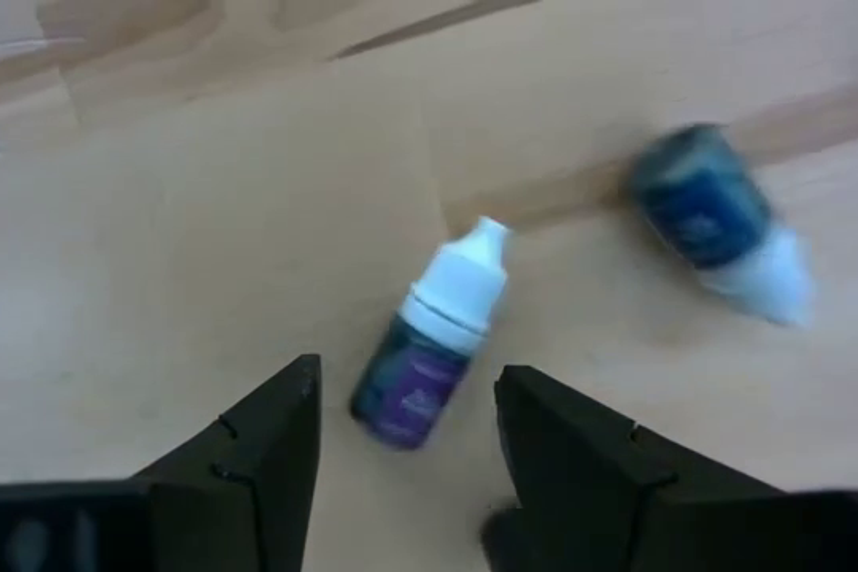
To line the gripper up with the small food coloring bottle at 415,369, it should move 1 mm left and 6 mm up.
